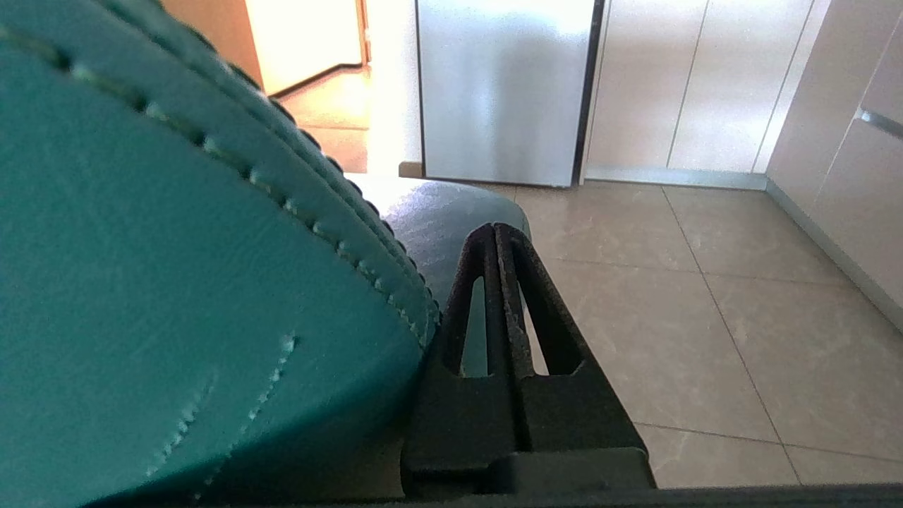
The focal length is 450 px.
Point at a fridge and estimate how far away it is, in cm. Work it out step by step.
Pixel: (506, 50)
Edges: (420, 93), (591, 93)
Span in the image = 591 - 420 = 171 px
Physical span: about 66.1 cm
Distance from the camera = focal length * physical span / span in the image = 450 * 66.1 / 171 = 173.9 cm
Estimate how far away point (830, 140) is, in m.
1.543
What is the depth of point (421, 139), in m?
1.939
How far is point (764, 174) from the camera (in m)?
1.785
